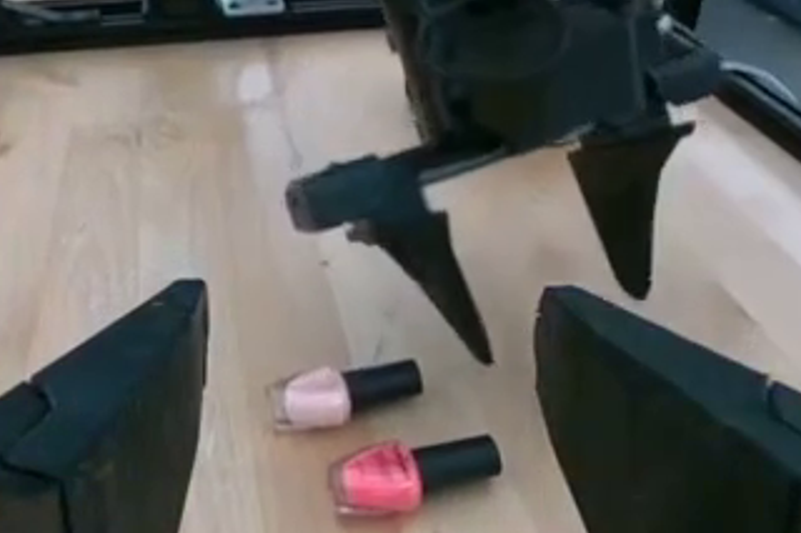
[request] Measured perpendicular to the gripper's pointing axis, is the dark cap at 379,384 at most 2 inches away?
[reply] Nope
[request] How should the gripper move laterally to back off from the nail polish bottle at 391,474: to the right or to the left?
[reply] left
[request] Along the gripper's pointing axis, does a displacement of 3 inches leave the fingertips short of the plane level with the nail polish bottle?
[reply] Yep
[request] With respect to the picture, does the nail polish bottle head down or up to reach the dark cap at 379,384?
[reply] up
